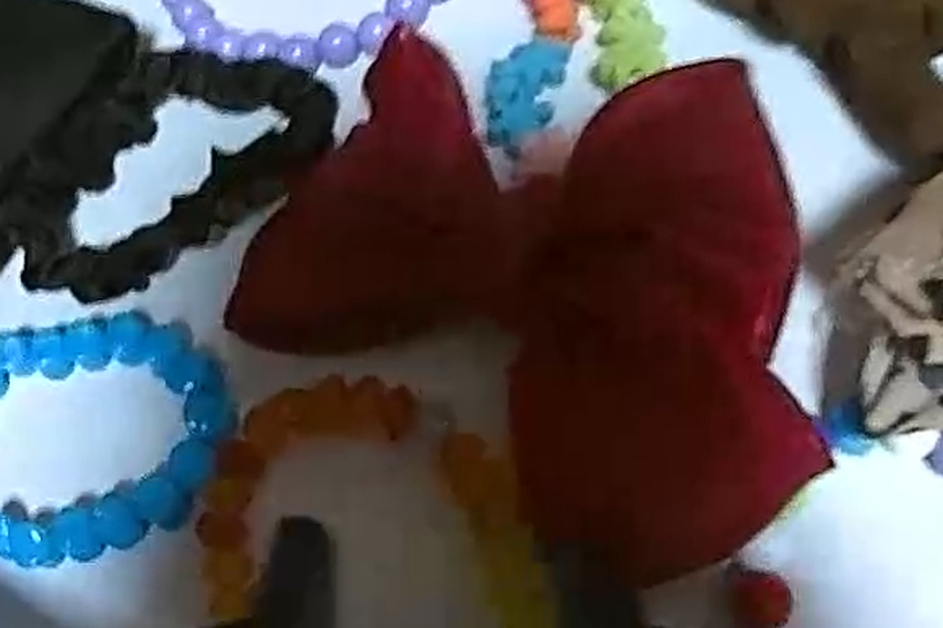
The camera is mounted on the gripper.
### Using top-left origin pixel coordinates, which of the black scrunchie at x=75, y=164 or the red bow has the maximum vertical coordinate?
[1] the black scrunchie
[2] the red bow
2

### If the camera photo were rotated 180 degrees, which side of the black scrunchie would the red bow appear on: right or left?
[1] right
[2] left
2

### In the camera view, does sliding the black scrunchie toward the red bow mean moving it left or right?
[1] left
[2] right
2

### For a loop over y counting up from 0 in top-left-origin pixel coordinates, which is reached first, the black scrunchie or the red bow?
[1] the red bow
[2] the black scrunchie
2

